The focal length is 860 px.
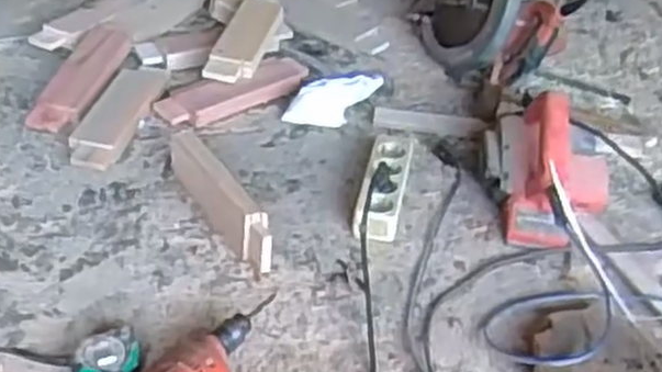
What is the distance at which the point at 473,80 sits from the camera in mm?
1449

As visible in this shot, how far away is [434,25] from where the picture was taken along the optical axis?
1533 mm

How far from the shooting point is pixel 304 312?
3.323 feet

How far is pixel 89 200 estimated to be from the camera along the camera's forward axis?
45.19 inches

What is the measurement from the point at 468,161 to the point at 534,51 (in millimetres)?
272

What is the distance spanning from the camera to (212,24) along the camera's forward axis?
4.931 ft

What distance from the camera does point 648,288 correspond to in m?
1.10

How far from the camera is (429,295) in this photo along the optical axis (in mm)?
1056

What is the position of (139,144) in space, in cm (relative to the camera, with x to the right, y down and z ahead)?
(-28.6, -6.2, 125.3)

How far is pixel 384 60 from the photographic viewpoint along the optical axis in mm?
1528

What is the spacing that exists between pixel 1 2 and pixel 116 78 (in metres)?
0.42

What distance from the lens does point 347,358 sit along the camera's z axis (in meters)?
0.97

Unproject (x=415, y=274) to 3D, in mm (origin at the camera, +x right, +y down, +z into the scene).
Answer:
(102, 111, 1083)

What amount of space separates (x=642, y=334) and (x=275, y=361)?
42.4cm

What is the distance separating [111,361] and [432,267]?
1.403 feet

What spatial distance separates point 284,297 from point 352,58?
62.3 centimetres

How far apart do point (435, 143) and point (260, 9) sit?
0.43 meters

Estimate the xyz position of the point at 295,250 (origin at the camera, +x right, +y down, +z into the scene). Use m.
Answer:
(-0.047, 0.083, 1.094)
